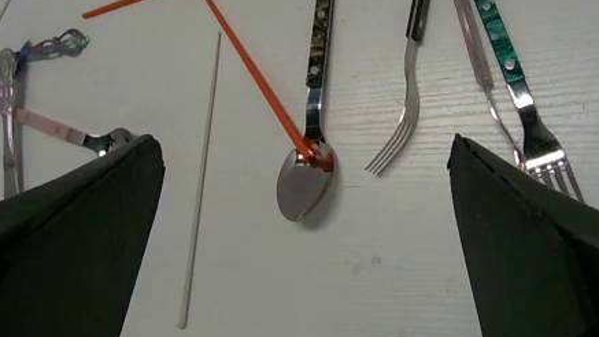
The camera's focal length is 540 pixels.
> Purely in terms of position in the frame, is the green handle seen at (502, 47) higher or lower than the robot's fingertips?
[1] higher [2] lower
1
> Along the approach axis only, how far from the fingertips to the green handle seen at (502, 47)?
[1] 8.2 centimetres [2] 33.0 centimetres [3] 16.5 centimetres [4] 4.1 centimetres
3
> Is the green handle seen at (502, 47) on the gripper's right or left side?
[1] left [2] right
2
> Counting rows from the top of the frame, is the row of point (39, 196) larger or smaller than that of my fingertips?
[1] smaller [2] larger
2
